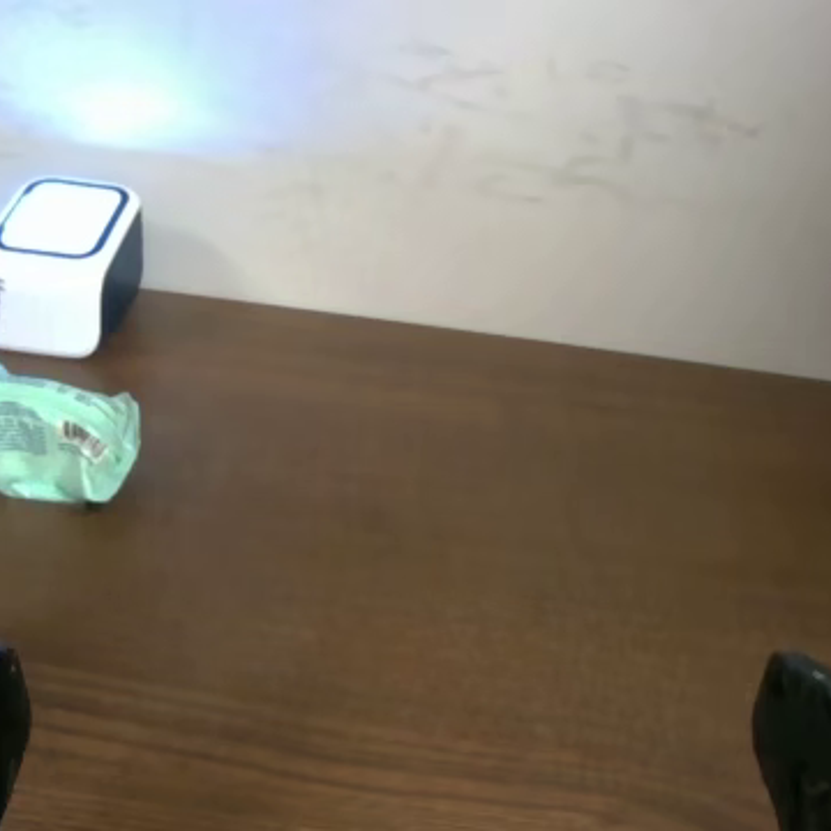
How far in the gripper's pointing direction does the green packet seen at (21, 437) lie beyond the fingertips? Close to 24.4 cm.
Compared with the jaws, is the green packet seen at (21, 437) on the left or the right? Confirmed: left.
